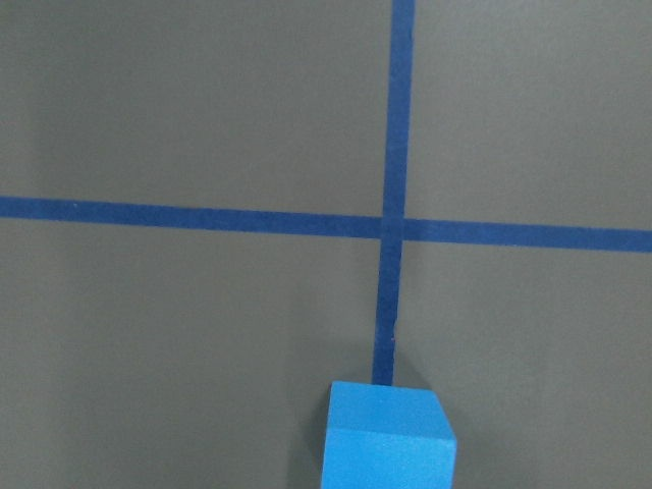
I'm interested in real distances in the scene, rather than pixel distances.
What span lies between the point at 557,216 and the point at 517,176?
2.6 cm

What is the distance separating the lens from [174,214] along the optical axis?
218 mm

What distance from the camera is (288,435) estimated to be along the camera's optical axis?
0.743 feet

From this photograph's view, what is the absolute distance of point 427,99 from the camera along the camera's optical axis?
0.683 ft

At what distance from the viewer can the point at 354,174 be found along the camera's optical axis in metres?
0.213

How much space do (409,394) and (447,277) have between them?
0.182 feet

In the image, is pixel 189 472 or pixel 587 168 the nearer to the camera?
pixel 587 168

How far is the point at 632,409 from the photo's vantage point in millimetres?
218

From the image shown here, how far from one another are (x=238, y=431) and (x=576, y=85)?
0.222m

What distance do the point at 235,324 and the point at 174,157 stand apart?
0.271 ft

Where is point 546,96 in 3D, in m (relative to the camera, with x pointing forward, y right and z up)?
(0.206, 0.097, 0.064)

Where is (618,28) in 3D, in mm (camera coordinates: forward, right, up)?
(202, 126, 93)

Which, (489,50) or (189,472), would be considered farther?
(189,472)

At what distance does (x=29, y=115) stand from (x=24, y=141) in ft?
0.039

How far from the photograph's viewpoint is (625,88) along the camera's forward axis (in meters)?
0.204

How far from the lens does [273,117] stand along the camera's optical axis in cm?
21.2

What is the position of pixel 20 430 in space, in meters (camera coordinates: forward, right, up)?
(0.232, -0.151, -0.093)

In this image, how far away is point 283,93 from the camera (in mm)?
210

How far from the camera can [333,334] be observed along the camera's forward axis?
0.724 ft

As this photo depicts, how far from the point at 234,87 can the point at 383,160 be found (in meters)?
0.074
